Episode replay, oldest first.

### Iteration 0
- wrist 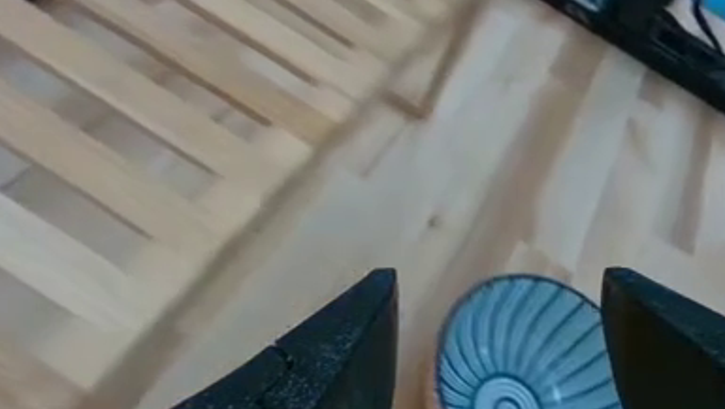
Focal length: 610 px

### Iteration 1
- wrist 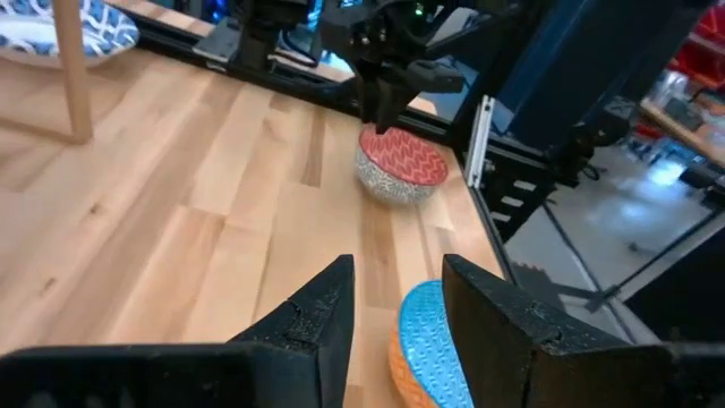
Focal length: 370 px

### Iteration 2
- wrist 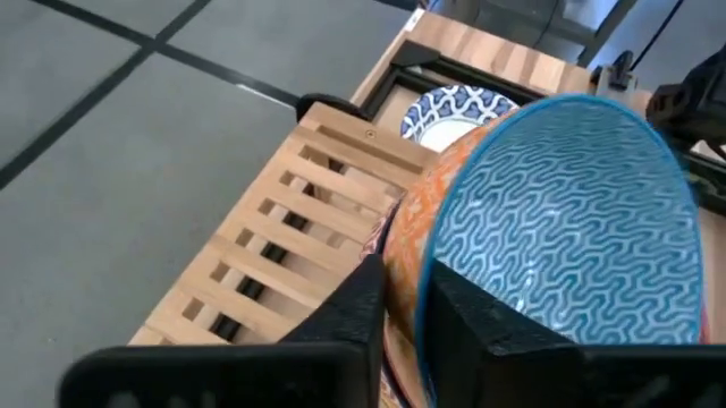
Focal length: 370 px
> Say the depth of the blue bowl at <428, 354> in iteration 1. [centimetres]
24.9
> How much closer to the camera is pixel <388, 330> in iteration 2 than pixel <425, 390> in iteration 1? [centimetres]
13.6
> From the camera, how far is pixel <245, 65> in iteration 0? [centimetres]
22.1
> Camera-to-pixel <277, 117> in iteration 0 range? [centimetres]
20.4
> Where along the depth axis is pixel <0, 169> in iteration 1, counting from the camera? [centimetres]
30.4
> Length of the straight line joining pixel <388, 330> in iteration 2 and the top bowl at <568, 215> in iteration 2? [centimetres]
9.3
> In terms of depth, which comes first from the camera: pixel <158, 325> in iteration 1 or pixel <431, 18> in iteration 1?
pixel <158, 325> in iteration 1
